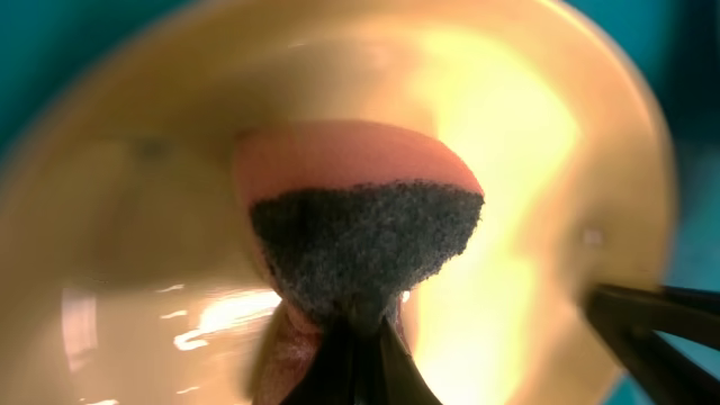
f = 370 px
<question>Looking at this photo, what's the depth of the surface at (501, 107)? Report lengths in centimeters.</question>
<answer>10.4 cm.</answer>
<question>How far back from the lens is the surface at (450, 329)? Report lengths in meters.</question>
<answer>0.127 m.</answer>
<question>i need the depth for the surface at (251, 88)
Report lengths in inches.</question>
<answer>3.3 in.</answer>
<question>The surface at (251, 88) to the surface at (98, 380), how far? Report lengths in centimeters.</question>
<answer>8.7 cm.</answer>
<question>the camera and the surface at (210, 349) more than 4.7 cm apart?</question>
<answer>Yes.</answer>
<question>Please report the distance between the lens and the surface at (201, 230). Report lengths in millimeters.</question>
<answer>91 mm.</answer>
